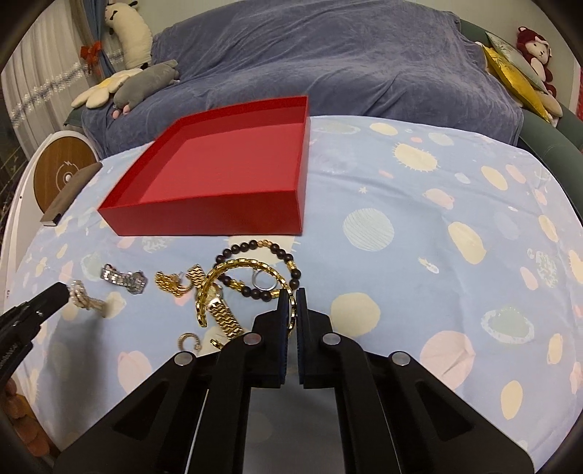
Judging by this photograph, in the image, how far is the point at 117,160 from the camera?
402mm

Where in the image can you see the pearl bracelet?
(86,297)

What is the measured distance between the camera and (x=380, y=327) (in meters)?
0.136

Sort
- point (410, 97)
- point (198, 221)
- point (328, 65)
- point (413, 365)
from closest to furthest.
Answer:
point (413, 365)
point (198, 221)
point (410, 97)
point (328, 65)

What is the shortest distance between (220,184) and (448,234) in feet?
0.841

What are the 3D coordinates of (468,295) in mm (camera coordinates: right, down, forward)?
(143, 48, 135)

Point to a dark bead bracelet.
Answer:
[254, 245]

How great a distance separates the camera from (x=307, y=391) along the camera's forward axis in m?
0.115

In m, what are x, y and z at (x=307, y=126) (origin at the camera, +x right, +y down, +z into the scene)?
(0.020, -0.138, 0.257)

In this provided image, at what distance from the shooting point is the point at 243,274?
0.579 ft

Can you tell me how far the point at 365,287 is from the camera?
0.157 metres

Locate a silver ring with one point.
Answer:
[262, 283]

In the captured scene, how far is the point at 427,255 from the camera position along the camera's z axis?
16.5 cm

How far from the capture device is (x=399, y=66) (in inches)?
26.17

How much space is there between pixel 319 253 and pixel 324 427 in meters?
0.131

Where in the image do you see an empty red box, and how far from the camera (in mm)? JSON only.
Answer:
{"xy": [204, 219], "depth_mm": 187}

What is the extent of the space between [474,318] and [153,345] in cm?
25.6

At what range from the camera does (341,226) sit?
0.643ft

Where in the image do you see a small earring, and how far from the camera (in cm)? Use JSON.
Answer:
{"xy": [190, 341], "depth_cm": 14.2}

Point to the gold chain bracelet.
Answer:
(241,263)

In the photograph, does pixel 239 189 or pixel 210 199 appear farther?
pixel 239 189

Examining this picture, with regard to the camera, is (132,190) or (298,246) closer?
(298,246)

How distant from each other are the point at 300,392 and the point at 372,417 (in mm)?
89
